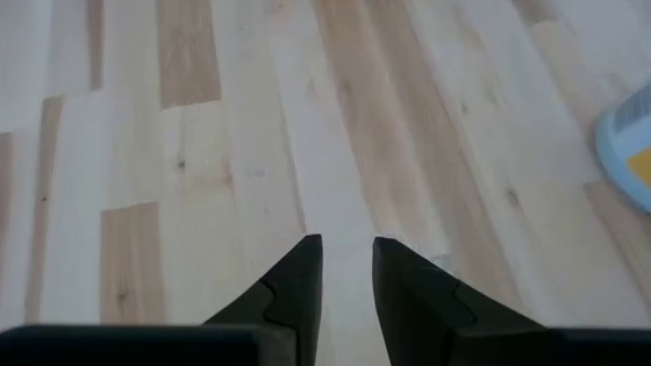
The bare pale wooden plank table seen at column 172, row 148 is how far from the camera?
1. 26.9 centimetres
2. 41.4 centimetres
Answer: 1
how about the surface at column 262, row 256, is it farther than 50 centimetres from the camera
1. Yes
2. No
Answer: 2
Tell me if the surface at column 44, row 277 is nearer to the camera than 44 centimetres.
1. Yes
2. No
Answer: 1
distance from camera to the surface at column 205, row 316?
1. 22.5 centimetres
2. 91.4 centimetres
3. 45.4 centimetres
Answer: 1
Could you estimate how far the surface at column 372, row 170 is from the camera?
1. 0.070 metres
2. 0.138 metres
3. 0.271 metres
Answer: 3
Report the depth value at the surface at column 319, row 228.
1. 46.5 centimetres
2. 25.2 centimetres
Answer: 2
